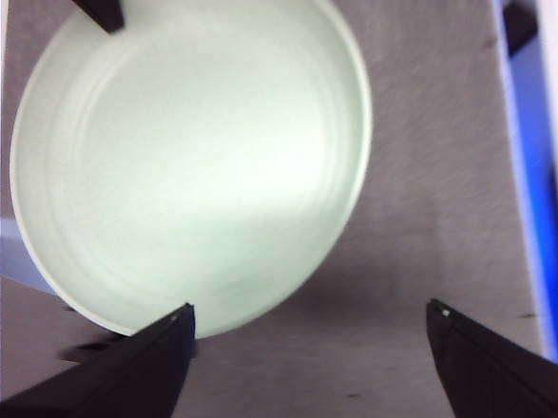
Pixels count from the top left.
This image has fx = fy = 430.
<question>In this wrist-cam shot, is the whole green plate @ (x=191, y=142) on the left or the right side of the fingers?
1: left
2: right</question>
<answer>1: left</answer>
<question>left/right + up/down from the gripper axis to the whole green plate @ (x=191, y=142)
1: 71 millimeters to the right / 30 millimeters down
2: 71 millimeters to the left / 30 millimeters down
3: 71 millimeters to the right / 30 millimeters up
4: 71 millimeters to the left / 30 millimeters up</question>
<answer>4: 71 millimeters to the left / 30 millimeters up</answer>
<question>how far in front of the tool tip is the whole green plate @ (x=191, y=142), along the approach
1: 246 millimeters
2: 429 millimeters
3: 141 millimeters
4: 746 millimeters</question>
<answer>3: 141 millimeters</answer>
